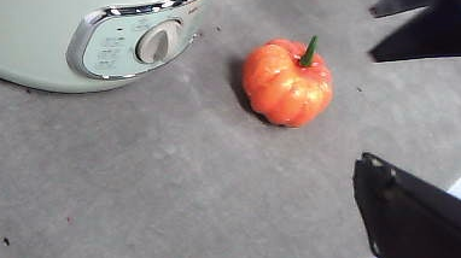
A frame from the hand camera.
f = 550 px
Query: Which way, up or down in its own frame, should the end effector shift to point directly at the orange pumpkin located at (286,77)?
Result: Down.
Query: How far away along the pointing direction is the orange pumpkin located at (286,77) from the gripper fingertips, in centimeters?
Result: 33 cm.
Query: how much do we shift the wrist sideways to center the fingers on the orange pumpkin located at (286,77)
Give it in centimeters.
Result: Right: 10 cm.
